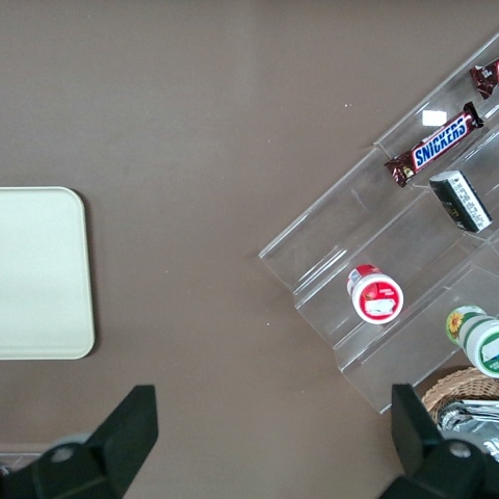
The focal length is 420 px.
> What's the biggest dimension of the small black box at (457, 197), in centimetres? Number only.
7.7
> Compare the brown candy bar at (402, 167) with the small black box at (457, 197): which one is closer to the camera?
small black box
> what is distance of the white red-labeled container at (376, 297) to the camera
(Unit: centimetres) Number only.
41.1
